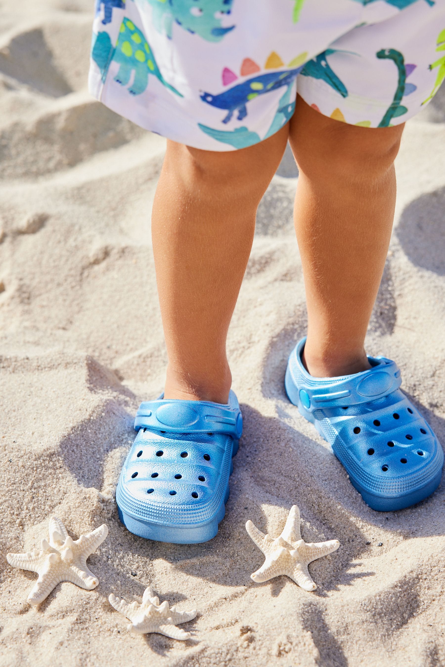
Prompt: What's the length of the vector from the white starfish near (59, 560) to the blue clog near (179, 469)?
Response: My estimate is 10.6 centimeters.

Prompt: What depth would a depth sensor at the camera report for the white starfish near (59, 560)?
Response: 53.4 centimeters, roughly.

Prompt: Is pixel (175, 62) nearer to the camera than the blue clog's strap near (189, 417), or the other way round?
Response: The closer one is pixel (175, 62).

Prompt: Please report the distance between the lens and the blue clog near (179, 469).
Response: The depth is 58.4 centimeters.

Prompt: how about pixel (52, 479), is it farther than 100 centimeters from the camera
Return a boolean.
Response: false

Prompt: Give me the range from the camera to pixel (64, 294).
Response: Close to 80.7 centimeters.

Prompt: What's the straight distance from pixel (64, 294) over to the blue clog's strap near (189, 417)?
Response: approx 26.7 centimeters

Prompt: For the log: distance between pixel (52, 479) and pixel (210, 264)?
Response: Looks like 19.9 centimeters.

